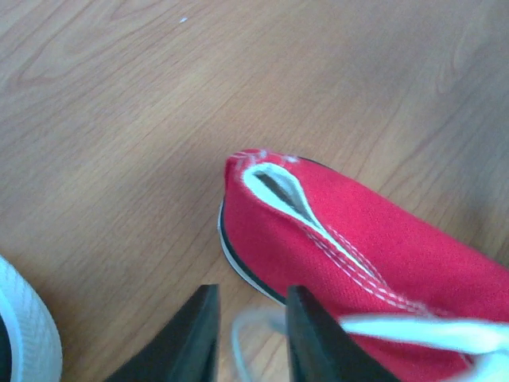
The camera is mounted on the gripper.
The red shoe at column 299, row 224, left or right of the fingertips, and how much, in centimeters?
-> right by 1.4 cm
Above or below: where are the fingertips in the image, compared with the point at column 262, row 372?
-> above
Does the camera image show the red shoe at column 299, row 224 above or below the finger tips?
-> above
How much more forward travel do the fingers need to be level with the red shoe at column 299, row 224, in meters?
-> 0.010 m
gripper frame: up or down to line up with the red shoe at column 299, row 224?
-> up
